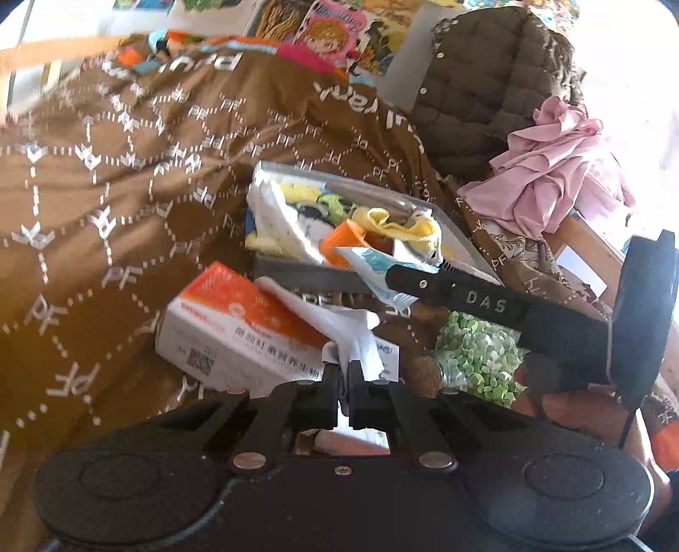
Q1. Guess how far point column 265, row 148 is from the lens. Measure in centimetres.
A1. 49.4 centimetres.

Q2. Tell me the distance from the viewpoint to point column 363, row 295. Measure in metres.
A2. 0.341 metres.

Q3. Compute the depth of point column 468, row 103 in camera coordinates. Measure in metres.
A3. 0.729 metres.

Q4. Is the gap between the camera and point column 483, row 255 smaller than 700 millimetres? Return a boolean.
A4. True

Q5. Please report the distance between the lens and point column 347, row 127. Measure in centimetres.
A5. 58.1 centimetres.

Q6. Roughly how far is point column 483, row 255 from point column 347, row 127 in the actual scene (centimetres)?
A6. 36.5 centimetres.

